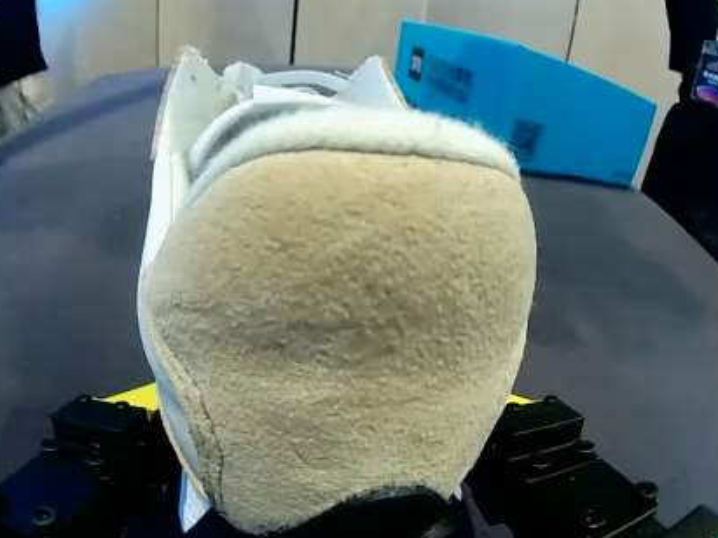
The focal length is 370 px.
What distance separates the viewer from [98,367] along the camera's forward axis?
0.422 feet

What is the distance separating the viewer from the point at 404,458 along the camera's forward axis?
59 millimetres

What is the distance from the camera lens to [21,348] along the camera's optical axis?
0.395ft

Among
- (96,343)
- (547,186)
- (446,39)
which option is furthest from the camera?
(446,39)

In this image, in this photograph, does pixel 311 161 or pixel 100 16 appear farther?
pixel 100 16

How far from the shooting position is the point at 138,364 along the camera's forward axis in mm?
137

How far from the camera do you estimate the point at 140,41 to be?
1360mm

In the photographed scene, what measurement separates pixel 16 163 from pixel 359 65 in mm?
1535

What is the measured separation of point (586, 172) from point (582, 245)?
0.204 m

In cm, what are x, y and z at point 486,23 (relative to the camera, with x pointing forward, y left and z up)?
(146.2, -67.6, 119.9)

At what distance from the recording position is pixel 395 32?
1.461 metres

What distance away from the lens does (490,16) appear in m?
1.434

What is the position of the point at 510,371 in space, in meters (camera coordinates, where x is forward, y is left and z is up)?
(0.066, -0.030, -0.020)

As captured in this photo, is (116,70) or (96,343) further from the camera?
(116,70)

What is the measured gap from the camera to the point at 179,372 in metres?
0.054

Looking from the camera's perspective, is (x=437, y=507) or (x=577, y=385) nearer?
(x=437, y=507)

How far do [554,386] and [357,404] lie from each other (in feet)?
0.502

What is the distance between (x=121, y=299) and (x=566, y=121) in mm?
461

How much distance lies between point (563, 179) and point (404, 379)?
0.454m

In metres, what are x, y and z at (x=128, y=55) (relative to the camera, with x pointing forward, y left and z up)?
(1.384, 1.167, 1.101)

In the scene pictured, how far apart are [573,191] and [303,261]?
437 mm

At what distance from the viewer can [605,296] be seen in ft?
0.751

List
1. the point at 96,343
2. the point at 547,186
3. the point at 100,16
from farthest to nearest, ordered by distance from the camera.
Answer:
1. the point at 100,16
2. the point at 547,186
3. the point at 96,343
